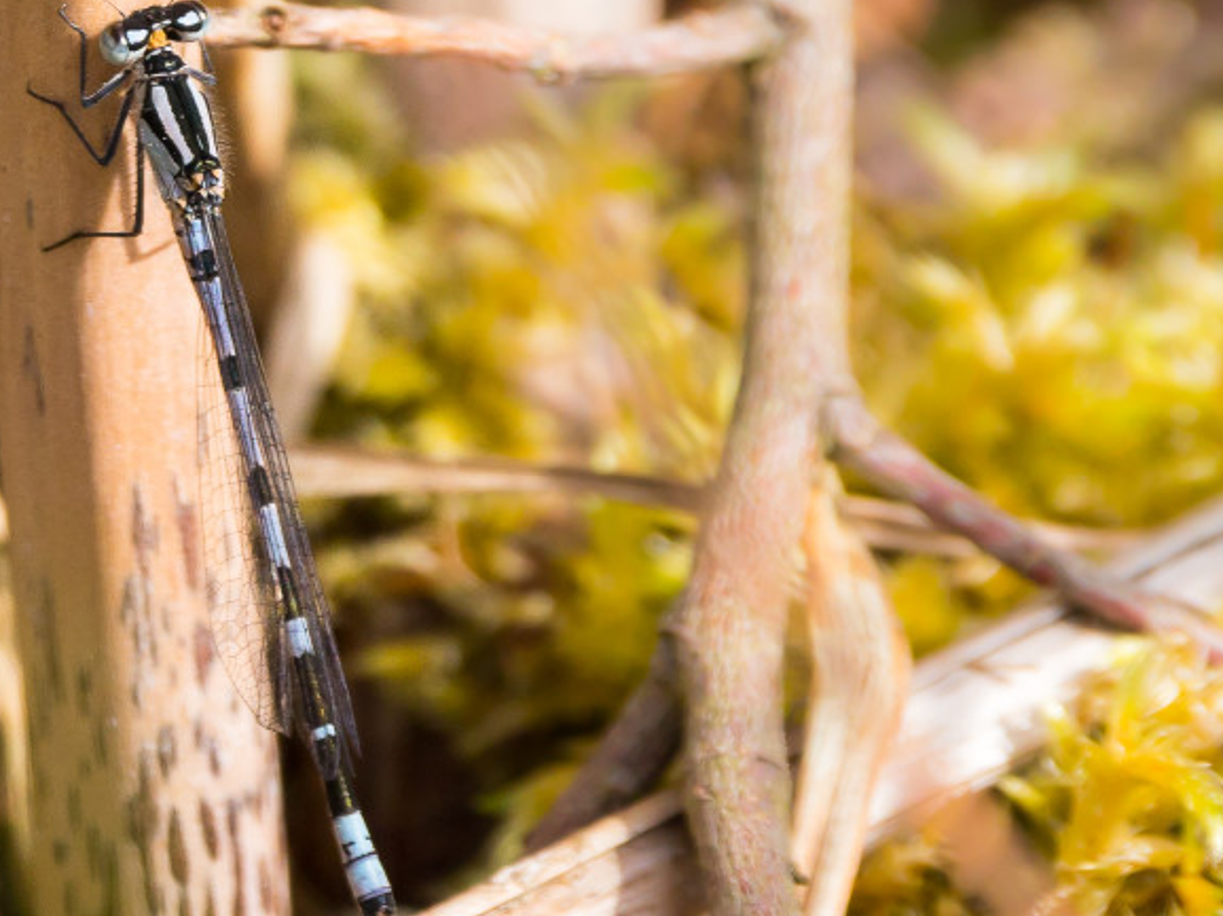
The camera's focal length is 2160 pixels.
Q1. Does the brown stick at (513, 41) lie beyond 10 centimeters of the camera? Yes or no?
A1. no

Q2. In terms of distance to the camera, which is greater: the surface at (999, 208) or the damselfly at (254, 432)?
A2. surface at (999, 208)

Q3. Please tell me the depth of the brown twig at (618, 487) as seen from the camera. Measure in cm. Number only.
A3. 8.2

